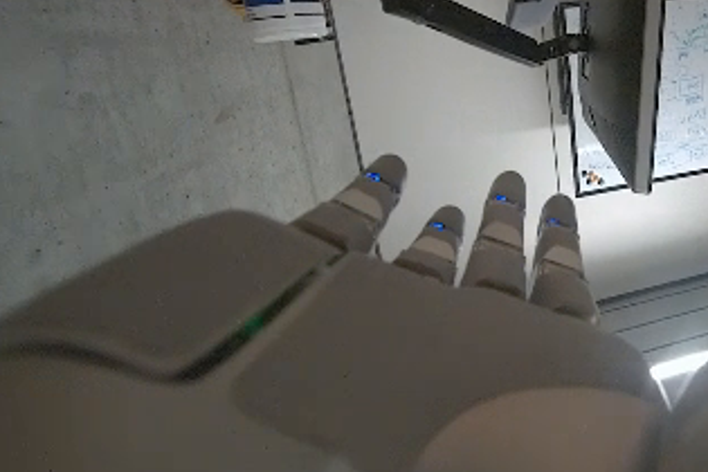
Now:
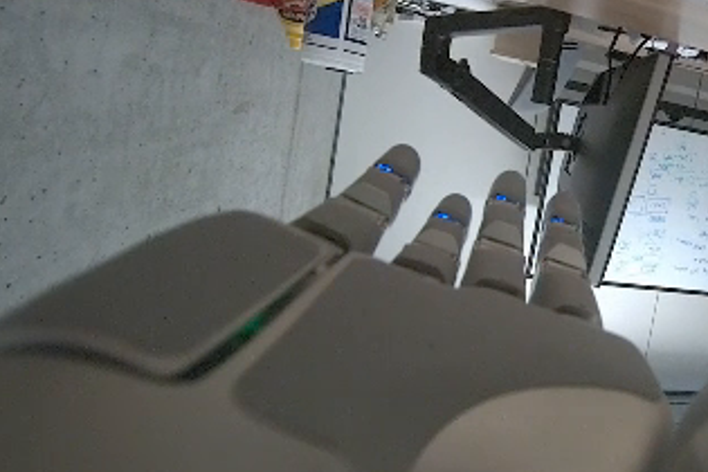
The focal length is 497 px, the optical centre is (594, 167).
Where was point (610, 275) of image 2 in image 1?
[658, 170]
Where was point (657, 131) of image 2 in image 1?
[672, 6]
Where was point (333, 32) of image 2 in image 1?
out of view
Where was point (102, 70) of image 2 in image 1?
[11, 120]
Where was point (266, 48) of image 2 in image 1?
[230, 43]
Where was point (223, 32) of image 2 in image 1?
[165, 37]
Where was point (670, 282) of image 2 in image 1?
out of view
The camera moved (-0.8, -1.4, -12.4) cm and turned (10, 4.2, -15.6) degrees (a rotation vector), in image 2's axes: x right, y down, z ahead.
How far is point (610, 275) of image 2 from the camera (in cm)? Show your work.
Match in image 1: (658, 170)
Lens distortion: small, but non-square pixels can throw off triangulation
Estimated depth ≈ 260.7 cm
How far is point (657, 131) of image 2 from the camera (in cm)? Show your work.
Match in image 1: (672, 6)
Lens distortion: small, but non-square pixels can throw off triangulation
Estimated depth ≈ 258.8 cm
